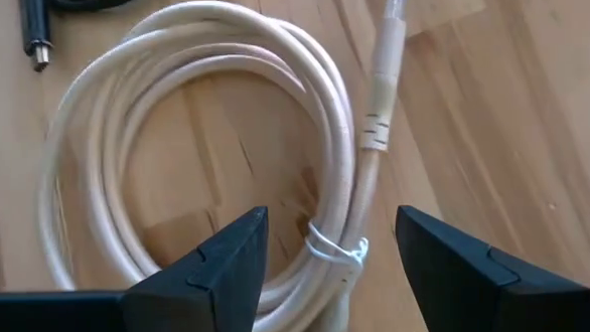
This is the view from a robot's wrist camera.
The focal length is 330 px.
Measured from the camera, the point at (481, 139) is 124mm away.
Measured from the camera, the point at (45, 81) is 185mm away.
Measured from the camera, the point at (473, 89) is 126mm away.
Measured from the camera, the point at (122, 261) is 153mm away.
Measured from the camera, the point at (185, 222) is 155mm away.
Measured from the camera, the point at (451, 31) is 130mm away.
